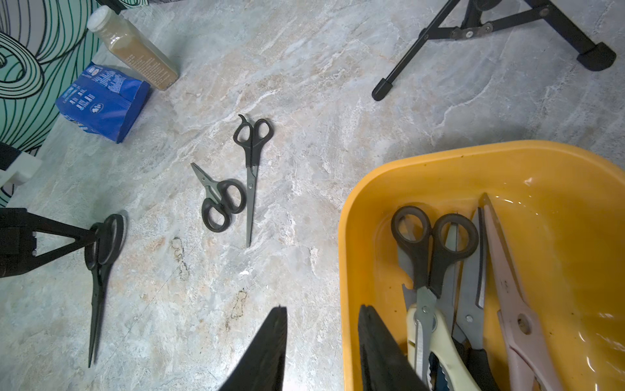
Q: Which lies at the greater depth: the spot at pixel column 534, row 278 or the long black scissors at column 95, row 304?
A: Between the spot at pixel column 534, row 278 and the long black scissors at column 95, row 304, the object deeper in the scene is the long black scissors at column 95, row 304.
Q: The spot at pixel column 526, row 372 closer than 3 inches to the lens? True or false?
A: false
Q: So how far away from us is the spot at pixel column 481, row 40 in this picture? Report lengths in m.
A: In camera coordinates, the spot at pixel column 481, row 40 has a depth of 0.230 meters.
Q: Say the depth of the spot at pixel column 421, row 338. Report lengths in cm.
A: The spot at pixel column 421, row 338 lies at roughly 14.4 centimeters from the camera.
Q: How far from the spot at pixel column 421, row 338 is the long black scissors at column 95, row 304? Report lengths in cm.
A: The segment joining the long black scissors at column 95, row 304 and the spot at pixel column 421, row 338 has a length of 38.1 centimeters.
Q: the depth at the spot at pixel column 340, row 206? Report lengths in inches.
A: Along the camera's viewing axis, the spot at pixel column 340, row 206 is 9.0 inches out.
